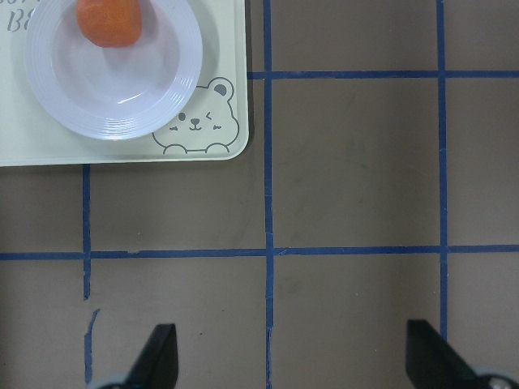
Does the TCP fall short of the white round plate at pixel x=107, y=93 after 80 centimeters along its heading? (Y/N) N
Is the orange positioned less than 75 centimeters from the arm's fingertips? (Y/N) Y
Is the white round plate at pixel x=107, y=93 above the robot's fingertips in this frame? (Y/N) Y
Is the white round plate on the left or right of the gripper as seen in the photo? left
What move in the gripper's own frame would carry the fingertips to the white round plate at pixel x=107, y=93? 21.7 centimeters left, 15.3 centimeters up and 35.9 centimeters forward
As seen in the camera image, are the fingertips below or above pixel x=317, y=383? above
